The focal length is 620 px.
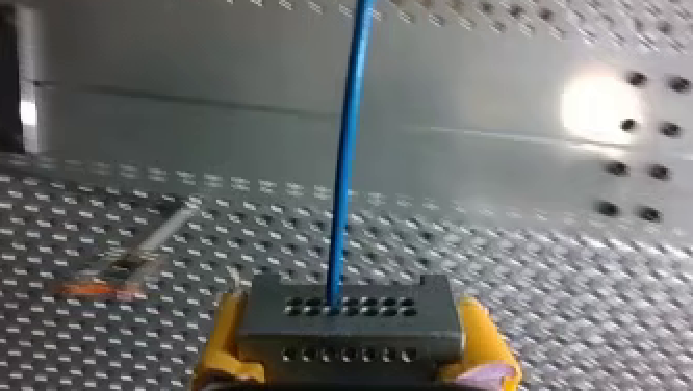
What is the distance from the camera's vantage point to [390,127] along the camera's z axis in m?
0.44

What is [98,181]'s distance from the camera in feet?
1.50

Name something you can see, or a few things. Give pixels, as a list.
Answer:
- connector [350,325]
- cable [346,117]

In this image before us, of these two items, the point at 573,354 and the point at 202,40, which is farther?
the point at 573,354

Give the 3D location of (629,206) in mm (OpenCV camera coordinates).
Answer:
(203, 8, 453)

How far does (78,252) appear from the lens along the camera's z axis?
0.47m

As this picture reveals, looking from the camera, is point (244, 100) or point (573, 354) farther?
point (573, 354)

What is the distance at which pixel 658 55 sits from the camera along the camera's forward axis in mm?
429

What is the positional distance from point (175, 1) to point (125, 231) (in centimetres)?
17.0

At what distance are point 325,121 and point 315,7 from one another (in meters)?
0.08

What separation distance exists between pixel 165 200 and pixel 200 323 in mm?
100

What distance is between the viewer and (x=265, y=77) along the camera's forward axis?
0.44 m

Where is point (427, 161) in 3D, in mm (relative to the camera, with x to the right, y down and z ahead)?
(58, -24, 449)

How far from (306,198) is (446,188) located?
0.10m

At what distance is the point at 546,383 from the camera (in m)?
0.49

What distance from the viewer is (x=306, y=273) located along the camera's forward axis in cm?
47.2

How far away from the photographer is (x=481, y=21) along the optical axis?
0.43 m

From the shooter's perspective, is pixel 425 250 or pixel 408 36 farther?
pixel 425 250
